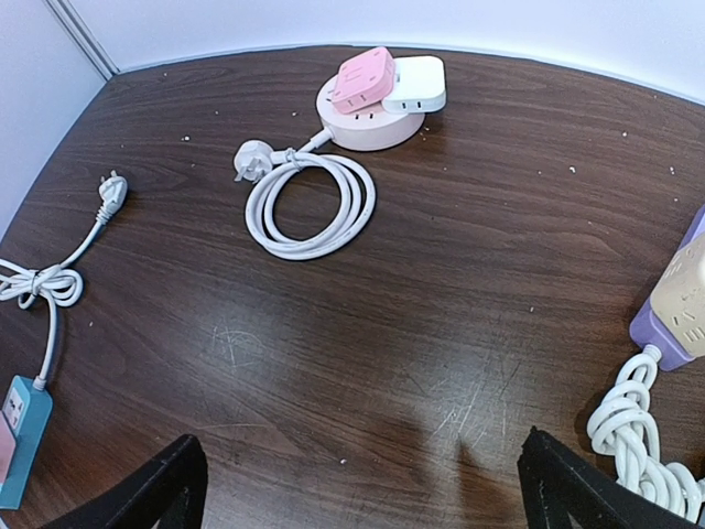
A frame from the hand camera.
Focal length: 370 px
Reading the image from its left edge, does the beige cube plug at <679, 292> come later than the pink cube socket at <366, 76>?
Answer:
yes
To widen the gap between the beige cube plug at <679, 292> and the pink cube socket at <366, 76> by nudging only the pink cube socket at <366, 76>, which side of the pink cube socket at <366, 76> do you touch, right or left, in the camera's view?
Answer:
right
